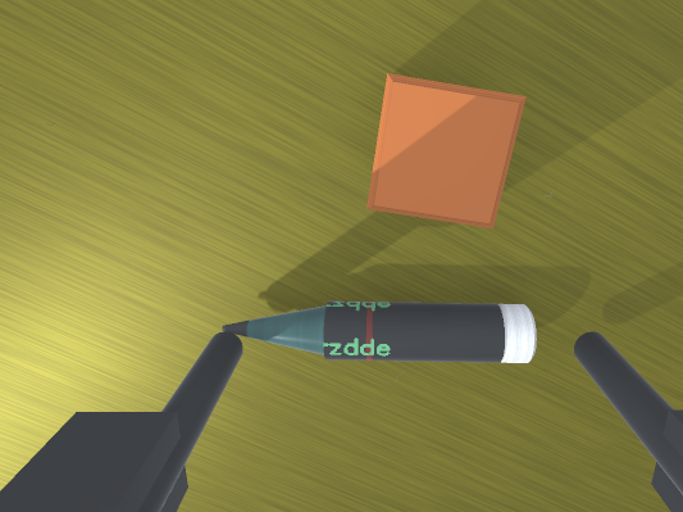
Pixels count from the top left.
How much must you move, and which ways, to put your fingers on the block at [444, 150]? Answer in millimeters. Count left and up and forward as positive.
[-4, +57, -19]
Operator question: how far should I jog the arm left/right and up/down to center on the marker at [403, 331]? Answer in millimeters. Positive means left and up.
[+2, +8]
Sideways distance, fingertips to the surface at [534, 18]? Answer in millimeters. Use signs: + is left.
-30
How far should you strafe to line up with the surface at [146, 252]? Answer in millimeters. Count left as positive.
+76
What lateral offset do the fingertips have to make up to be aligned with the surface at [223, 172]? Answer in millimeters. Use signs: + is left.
+51
